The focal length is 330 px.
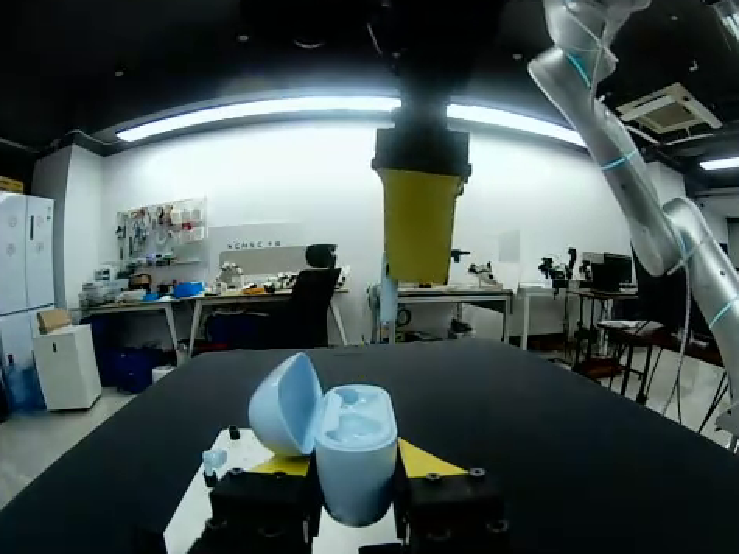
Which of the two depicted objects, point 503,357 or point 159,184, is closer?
point 503,357

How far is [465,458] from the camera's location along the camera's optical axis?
25.7 centimetres

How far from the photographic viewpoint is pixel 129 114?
2.429 meters

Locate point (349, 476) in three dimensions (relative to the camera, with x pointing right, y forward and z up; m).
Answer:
(-0.005, 0.074, -0.052)

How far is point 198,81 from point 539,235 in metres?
3.758

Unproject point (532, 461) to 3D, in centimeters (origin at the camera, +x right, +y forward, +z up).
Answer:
(15.1, 23.6, -16.1)

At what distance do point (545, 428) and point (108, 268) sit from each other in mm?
3809

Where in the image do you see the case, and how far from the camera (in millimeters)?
(332,431), 85 millimeters

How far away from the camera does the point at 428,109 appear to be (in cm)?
8.5

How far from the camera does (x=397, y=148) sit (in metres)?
0.088

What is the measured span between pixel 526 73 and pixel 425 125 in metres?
3.691

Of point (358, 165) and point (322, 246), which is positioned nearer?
point (322, 246)

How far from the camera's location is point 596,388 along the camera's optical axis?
380 mm

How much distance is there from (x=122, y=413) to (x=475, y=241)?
3.162 m

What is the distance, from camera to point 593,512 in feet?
0.495

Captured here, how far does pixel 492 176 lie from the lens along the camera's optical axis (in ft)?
10.451

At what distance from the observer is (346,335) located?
119.03 inches

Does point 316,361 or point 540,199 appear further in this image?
point 540,199
